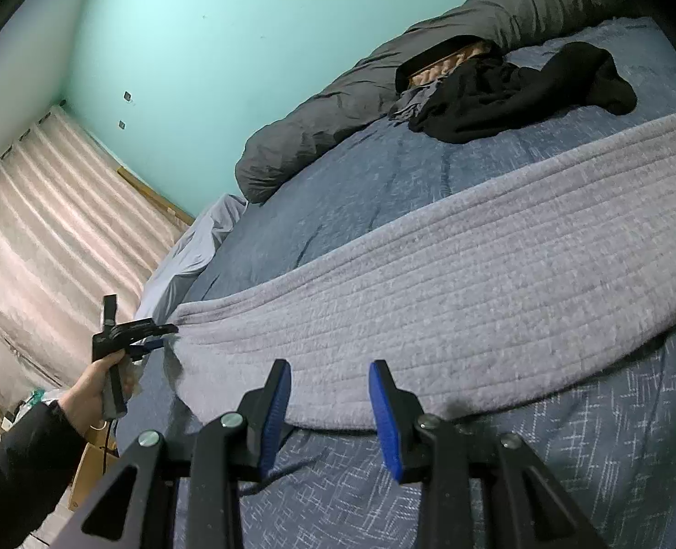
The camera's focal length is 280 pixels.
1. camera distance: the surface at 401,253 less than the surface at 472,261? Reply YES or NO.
NO.
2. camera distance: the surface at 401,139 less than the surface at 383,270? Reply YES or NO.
NO.
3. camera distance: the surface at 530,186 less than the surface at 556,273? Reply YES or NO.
NO.
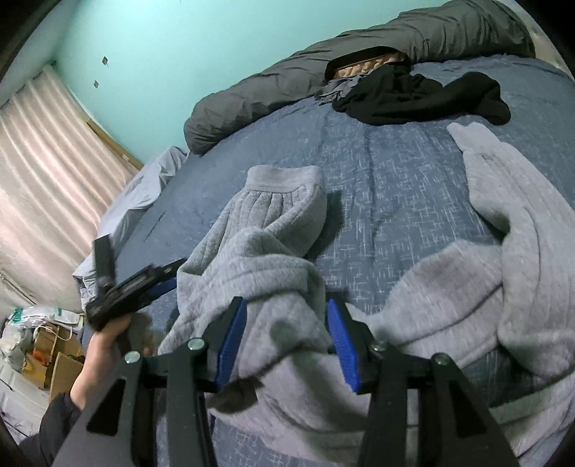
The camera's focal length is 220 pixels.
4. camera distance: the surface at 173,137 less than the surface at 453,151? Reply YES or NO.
NO.
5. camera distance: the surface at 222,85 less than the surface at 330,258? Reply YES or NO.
NO.
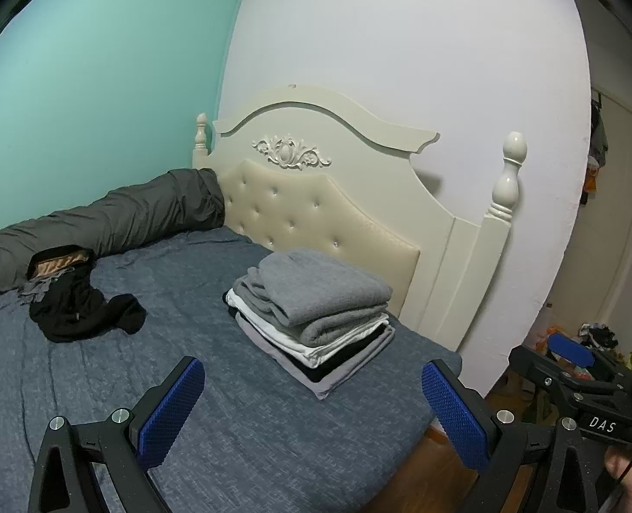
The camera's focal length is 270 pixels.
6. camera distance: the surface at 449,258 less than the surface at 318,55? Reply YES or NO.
YES.
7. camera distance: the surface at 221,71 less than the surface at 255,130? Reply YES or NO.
NO.
